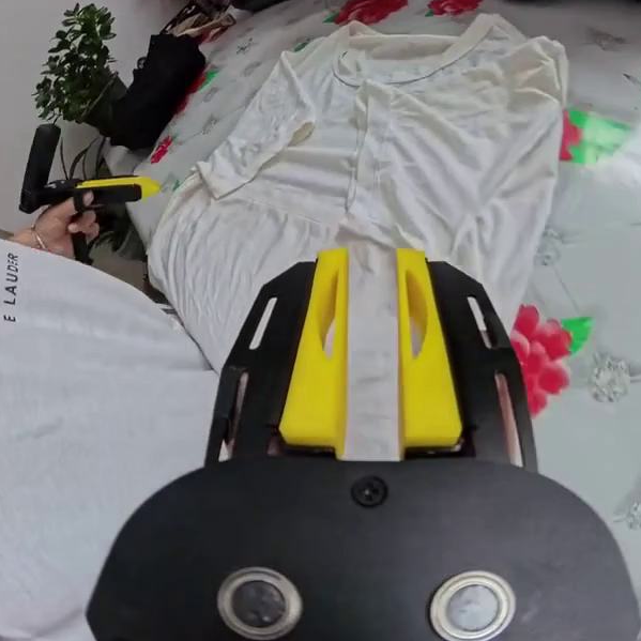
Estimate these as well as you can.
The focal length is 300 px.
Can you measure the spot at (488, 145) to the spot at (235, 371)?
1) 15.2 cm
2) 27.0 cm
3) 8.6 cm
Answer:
2
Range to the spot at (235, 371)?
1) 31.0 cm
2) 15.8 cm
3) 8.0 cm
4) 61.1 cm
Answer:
3
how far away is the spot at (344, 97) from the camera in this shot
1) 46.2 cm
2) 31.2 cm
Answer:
2
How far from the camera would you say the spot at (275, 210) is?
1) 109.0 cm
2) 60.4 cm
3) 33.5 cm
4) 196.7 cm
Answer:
3
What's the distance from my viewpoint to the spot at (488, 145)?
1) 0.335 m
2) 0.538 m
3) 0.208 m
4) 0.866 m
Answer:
3
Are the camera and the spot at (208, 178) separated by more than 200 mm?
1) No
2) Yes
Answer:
2
